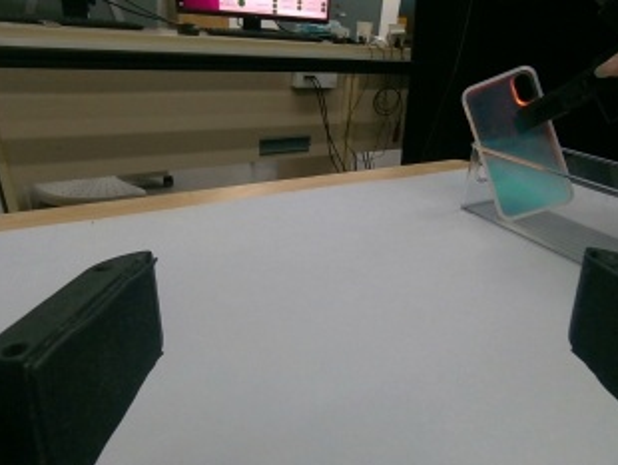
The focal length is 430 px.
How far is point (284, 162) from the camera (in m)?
1.708
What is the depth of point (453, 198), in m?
0.520
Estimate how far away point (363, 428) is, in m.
0.207
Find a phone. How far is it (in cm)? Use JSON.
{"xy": [519, 150], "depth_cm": 43.5}
